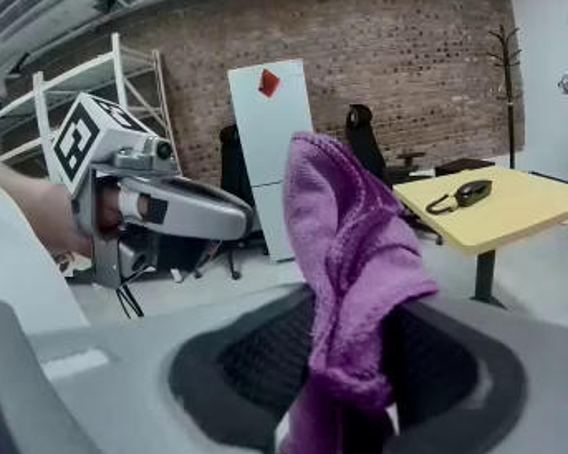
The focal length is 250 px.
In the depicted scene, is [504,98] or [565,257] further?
[504,98]

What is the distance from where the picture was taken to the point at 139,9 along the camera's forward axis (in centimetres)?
189.4

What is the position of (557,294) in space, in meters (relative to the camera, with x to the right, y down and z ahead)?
(1.457, 0.491, 0.892)

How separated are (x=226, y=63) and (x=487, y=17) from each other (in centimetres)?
289.6

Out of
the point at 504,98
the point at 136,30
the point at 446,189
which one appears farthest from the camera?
the point at 136,30

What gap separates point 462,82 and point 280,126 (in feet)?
6.646

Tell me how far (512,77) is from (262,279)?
3.412 meters

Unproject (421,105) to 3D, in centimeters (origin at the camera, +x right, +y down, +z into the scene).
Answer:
(134.6, -119.2, 201.1)

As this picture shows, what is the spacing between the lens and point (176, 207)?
0.603 ft

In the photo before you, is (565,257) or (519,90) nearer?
(565,257)

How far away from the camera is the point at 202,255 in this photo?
0.757 ft

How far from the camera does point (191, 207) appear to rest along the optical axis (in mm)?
183

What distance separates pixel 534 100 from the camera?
1654 mm

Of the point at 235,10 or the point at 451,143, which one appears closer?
the point at 235,10

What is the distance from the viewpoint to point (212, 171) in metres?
2.509

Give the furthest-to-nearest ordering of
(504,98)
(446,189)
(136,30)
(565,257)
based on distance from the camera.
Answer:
(136,30) > (504,98) > (565,257) > (446,189)

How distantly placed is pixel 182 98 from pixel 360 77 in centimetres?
174.9

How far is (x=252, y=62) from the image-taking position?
202.6 centimetres

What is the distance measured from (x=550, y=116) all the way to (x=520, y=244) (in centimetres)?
171.6

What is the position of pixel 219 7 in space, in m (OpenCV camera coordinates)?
(-0.747, -2.001, 1.837)

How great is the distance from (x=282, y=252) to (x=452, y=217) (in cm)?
151.8

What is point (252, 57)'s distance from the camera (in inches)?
79.06

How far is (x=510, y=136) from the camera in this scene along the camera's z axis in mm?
1639
